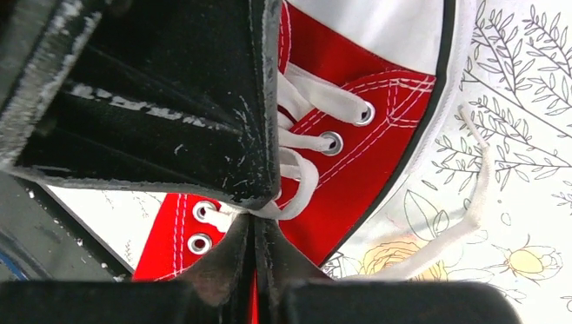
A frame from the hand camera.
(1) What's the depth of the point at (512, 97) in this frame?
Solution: Roughly 16.2 centimeters
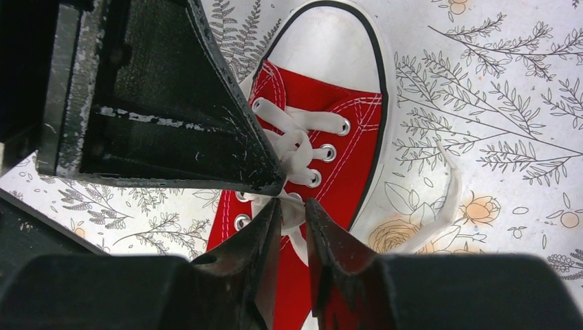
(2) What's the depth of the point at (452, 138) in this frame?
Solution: Roughly 18.6 centimeters
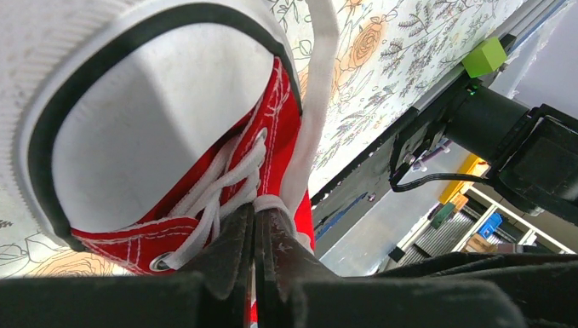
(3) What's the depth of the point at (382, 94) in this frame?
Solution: Roughly 27.0 centimeters
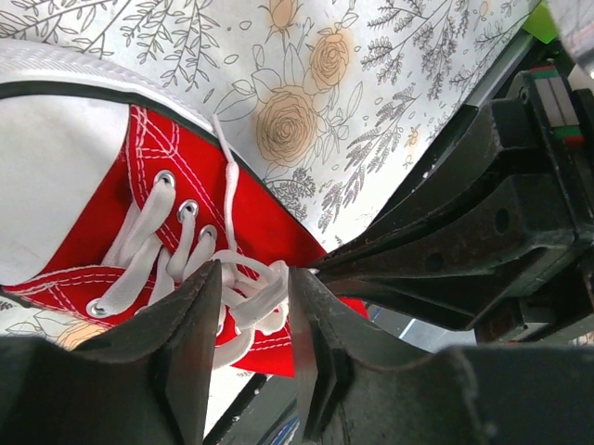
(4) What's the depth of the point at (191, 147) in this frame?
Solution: Roughly 14.0 centimeters
